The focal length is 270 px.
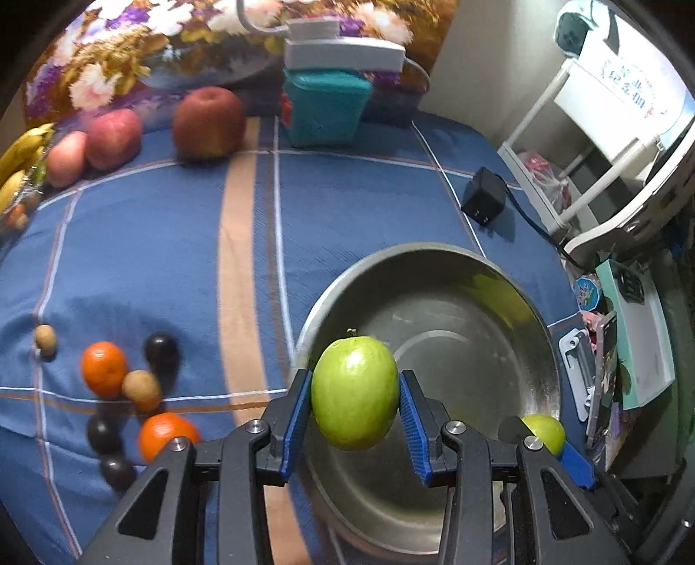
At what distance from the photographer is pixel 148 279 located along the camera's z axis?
154 mm

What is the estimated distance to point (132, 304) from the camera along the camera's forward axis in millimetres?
144

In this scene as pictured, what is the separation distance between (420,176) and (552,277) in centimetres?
22.3

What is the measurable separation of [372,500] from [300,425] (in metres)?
0.107

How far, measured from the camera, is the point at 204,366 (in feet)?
0.487

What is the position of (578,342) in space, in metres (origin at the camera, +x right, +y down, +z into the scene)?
(0.269, 0.043, 0.229)

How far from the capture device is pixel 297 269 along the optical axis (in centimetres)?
18.8

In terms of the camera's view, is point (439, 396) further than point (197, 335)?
Yes

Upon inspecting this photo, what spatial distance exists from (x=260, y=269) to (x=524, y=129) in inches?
21.66

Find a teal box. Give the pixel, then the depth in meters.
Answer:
(325,106), 0.202 meters

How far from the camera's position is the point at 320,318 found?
0.148m

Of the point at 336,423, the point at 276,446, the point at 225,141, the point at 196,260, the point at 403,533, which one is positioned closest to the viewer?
the point at 276,446

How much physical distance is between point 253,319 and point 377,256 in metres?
0.092

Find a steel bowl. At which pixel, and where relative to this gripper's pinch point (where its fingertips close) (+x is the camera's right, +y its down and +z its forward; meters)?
(491, 304), offset (0.123, -0.037, 0.082)

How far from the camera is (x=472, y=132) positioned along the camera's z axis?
0.389m

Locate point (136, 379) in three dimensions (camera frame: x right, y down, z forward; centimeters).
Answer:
(-12.9, 4.4, 11.6)

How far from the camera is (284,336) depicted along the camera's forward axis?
0.556 ft

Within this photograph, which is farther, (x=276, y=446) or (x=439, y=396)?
(x=439, y=396)

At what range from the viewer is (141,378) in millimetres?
119

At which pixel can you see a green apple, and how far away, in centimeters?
(353, 391), 10.0 centimeters
